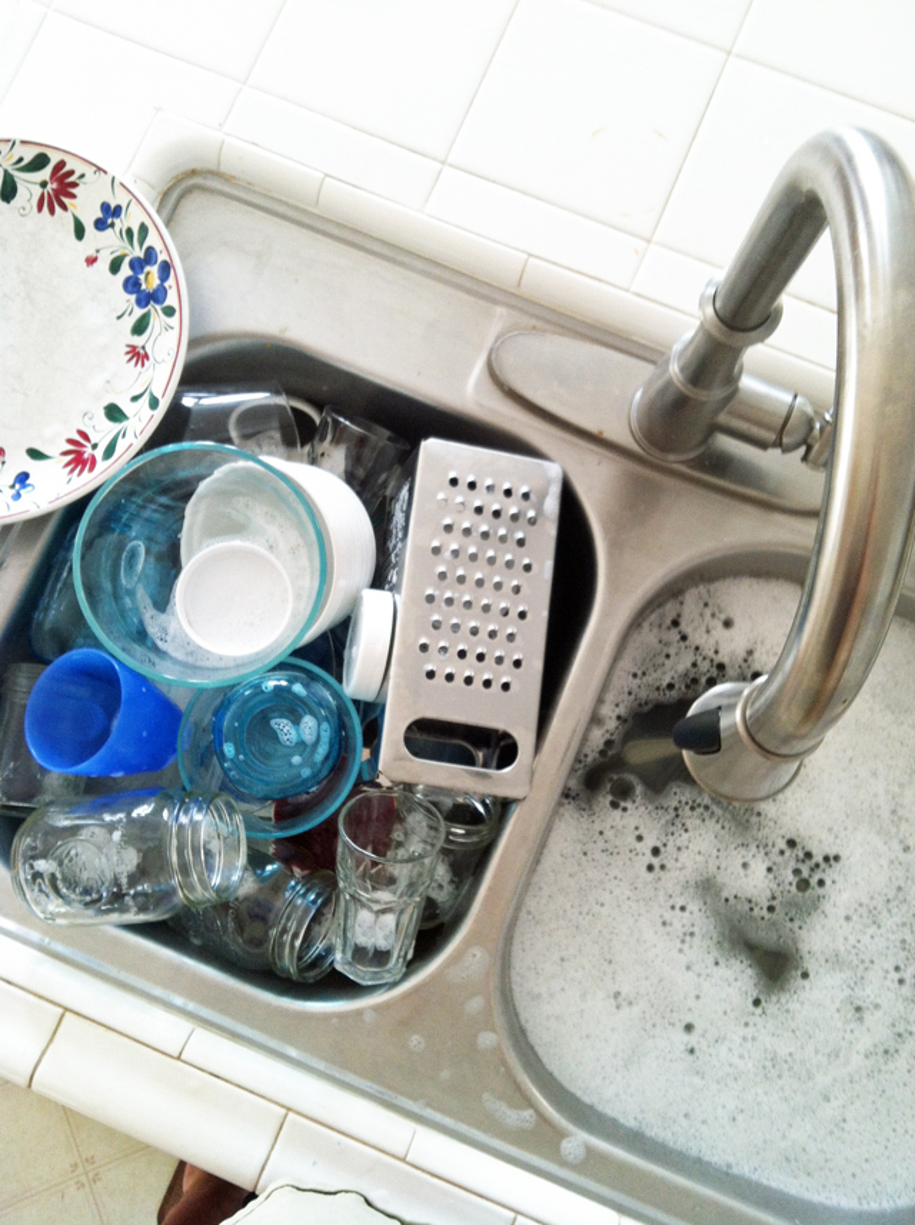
**Tell me how long the white countertop tile at <159, 1099> is, end to end.
1. 0.278 m
2. 0.150 m
3. 0.516 m
4. 0.956 m**
2. 0.150 m

**I'd like to know the width of the white countertop tile at <159, 1099>.
1. 0.054 m
2. 0.207 m
3. 0.084 m
4. 0.132 m**
1. 0.054 m

**How long is the glass jar at <127, 856> at its longest point?
1. 0.086 m
2. 0.261 m
3. 0.050 m
4. 0.150 m**
4. 0.150 m

**the blue plastic cup how wide
1. 0.074 m
2. 0.037 m
3. 0.018 m
4. 0.009 m**
1. 0.074 m

**I wonder which is bigger, the drinking glass at <383, 882> or the metal cheese grater.
1. the drinking glass
2. the metal cheese grater**
2. the metal cheese grater

**Test: the glass jar at <127, 856> width greater than 0.037 m?
1. Yes
2. No**
1. Yes

**I need the width of the metal cheese grater.
1. 0.219 m
2. 0.141 m
3. 0.091 m
4. 0.340 m**
3. 0.091 m

